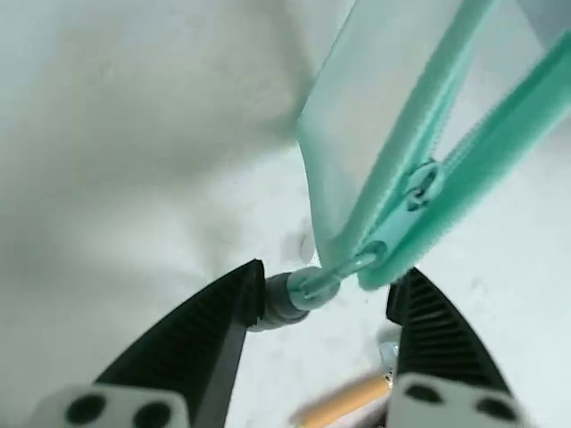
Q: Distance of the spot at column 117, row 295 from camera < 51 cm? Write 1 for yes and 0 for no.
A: 1
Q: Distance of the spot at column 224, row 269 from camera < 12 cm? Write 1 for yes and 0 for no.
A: 0
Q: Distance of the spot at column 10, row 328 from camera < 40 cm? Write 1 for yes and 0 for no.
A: 1
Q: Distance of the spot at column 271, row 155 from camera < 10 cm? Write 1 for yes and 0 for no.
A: 0
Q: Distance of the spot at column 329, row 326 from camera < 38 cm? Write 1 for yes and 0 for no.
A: 1
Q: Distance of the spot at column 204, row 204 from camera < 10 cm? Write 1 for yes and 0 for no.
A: 0
